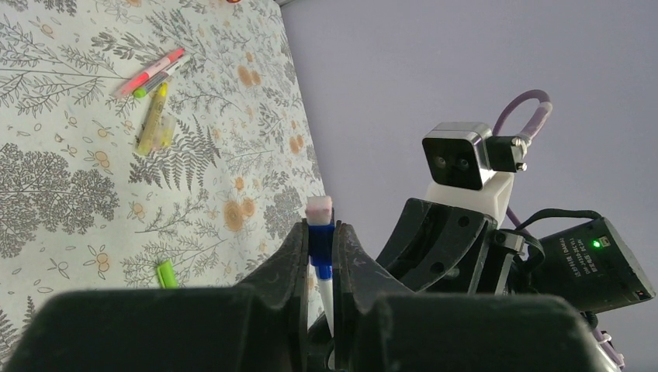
Kindly provide the distance between point 348,18 and point 230,278. Report lengths in mm. A rough figure will do. Approximately 656mm.
At what distance from the camera does point 86,205 appear? Report lengths in mm. A rough figure will do. Approximately 292mm.
how far is point 591,259 from point 601,22 in real life
Report lengths in mm. A rough figure will do. Approximately 658mm.
